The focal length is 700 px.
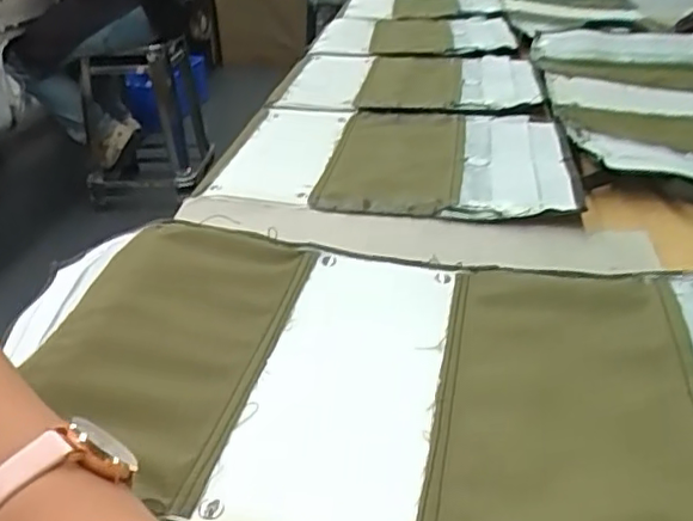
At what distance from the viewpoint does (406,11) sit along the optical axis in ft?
4.12

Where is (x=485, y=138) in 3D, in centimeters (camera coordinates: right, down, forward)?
(13.7, -12.1, 69.4)

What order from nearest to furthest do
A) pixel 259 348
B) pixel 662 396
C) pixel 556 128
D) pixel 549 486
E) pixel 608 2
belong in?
pixel 549 486 → pixel 662 396 → pixel 259 348 → pixel 556 128 → pixel 608 2

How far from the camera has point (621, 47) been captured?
0.98 metres

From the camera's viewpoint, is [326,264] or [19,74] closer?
[326,264]

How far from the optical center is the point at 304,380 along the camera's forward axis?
1.721 ft

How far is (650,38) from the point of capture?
0.98 metres

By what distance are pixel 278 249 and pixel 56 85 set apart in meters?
2.10

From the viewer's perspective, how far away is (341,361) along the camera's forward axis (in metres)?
0.51

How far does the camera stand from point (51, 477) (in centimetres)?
21.3

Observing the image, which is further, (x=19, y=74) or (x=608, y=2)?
(x=19, y=74)

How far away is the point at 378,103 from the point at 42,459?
0.65m

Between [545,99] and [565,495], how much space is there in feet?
1.88

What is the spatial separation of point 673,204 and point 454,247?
0.19 metres

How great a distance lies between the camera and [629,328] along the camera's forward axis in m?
0.38

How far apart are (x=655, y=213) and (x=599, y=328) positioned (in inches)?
9.44

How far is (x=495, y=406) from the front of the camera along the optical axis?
342 mm

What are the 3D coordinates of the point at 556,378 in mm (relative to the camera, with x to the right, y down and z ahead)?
(106, 60, 357)

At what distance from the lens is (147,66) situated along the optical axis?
214.7 cm

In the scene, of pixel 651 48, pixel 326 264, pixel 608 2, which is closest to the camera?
pixel 326 264

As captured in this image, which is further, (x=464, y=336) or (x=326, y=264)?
(x=326, y=264)

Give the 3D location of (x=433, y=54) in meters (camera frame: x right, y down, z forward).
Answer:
(0.124, -0.296, 1.010)

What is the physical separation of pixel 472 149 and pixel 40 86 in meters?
1.91
